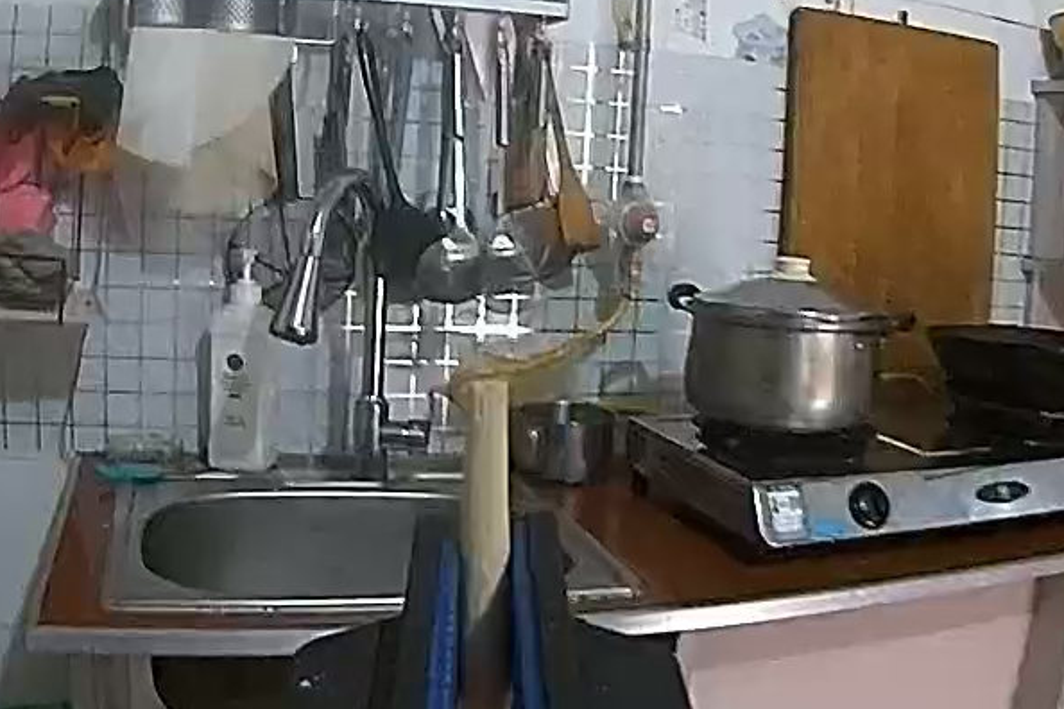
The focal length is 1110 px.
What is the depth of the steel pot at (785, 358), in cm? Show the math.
Real span ≈ 26.5 cm
Edges: (684, 364), (900, 330)
Span in pixels = √((900 − 684)² + (364 − 330)²) = 219 px
Depth = focal length × real span / span in pixels = 1110 × 26.5 / 219 = 134.3 cm
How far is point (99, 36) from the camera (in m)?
1.38
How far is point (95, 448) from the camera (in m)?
1.43
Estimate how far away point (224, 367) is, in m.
1.42
